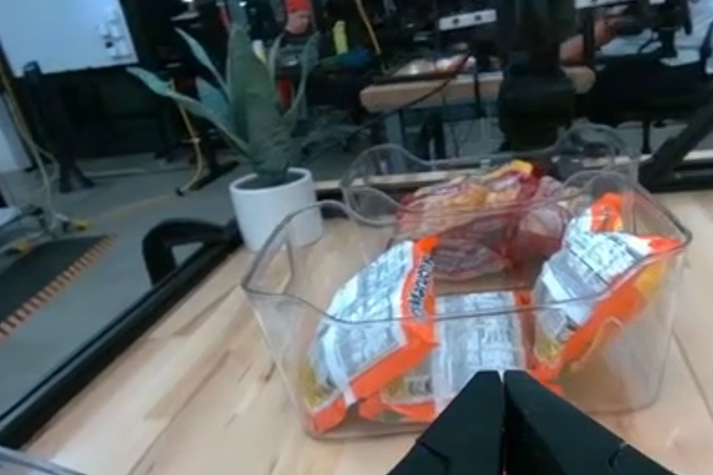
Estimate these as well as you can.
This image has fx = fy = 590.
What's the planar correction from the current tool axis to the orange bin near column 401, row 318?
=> Left: 1.5 inches / down: 3.2 inches.
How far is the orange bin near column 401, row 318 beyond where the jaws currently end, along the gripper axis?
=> 9.3 inches.
